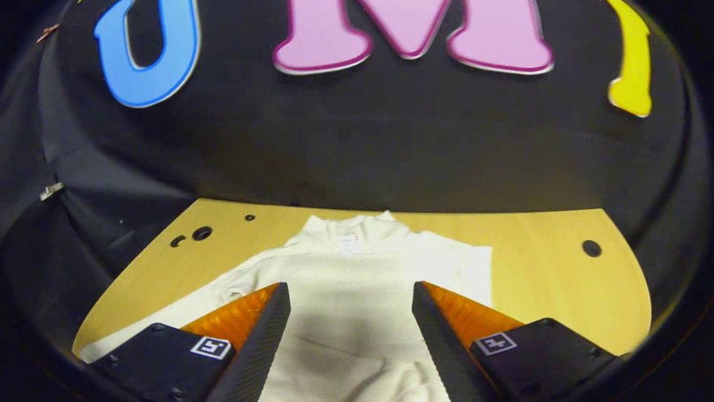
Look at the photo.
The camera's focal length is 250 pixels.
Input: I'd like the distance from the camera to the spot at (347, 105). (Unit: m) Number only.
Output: 0.341
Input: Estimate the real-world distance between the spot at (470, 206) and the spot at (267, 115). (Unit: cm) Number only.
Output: 43.9
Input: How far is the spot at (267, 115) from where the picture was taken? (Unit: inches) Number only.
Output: 14.2
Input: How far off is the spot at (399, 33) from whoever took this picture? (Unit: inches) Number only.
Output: 9.5
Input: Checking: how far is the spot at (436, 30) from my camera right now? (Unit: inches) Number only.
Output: 9.1
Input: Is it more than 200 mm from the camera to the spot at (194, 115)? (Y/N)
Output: Y
